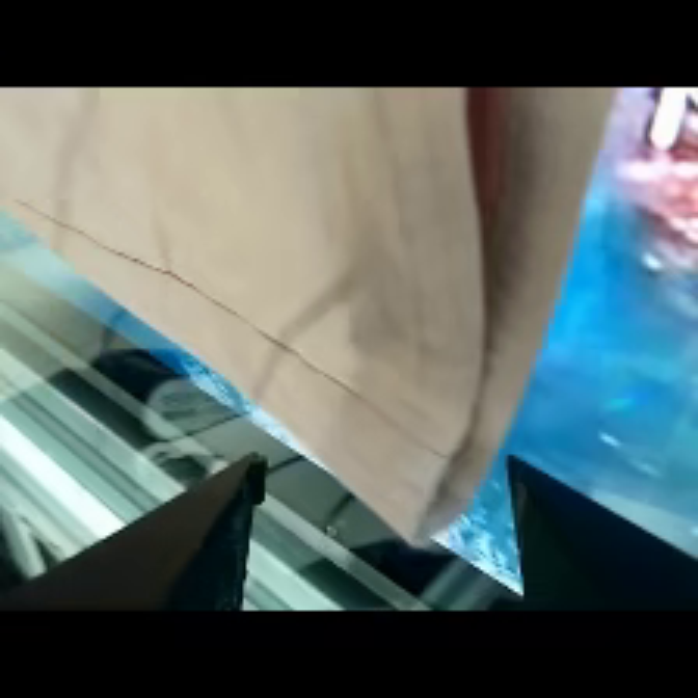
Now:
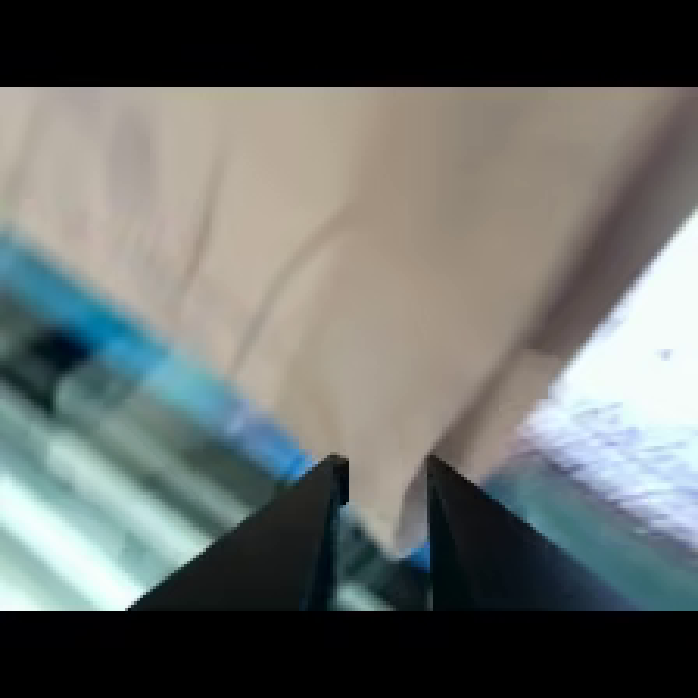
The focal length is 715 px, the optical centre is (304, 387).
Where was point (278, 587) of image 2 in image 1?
on the gripper
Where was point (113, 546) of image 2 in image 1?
hidden
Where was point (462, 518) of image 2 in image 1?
on the gripper
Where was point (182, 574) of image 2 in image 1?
on the gripper
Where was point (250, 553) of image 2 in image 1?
on the gripper
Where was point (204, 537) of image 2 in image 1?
[273, 560]
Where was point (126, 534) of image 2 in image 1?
hidden
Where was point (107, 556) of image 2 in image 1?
hidden
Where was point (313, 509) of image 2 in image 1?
on the gripper
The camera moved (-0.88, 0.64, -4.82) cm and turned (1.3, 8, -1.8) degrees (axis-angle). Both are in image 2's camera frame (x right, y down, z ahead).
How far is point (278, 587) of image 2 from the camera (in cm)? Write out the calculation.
Match in image 1: it moves with the camera, so can't triangulate
Estimated depth: about 10.3 cm
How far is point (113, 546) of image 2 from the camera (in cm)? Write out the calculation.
Match in image 1: hidden, so can't triangulate
Estimated depth: about 38.4 cm
